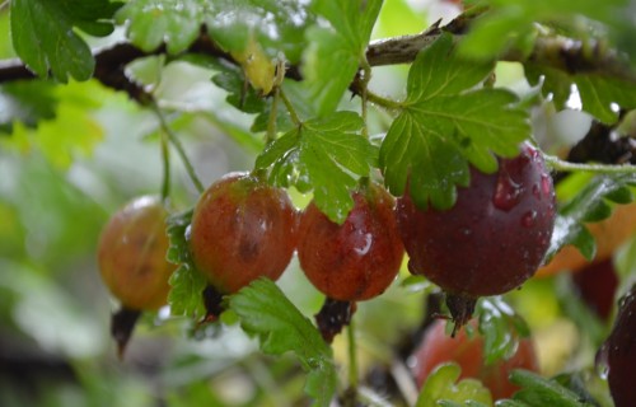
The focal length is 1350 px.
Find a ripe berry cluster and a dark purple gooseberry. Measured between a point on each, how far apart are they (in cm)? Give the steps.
Ripe berry cluster: pixel (347, 248), depth ≈ 16.3 cm
Dark purple gooseberry: pixel (483, 232), depth ≈ 15.2 cm
Gap in the image plane ≈ 1.5 cm
Depth gap = 16.3 - 15.2 = 1.1 cm
Distance = √(gap in the image plane² + depth gap²) = √(1.5² + 1.1²) = 1.9 cm
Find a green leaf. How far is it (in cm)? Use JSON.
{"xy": [448, 127], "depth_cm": 15.5}
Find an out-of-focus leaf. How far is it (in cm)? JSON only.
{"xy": [186, 270], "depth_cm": 17.0}
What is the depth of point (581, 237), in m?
0.183
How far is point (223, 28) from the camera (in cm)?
15.0
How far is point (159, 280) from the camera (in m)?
0.194
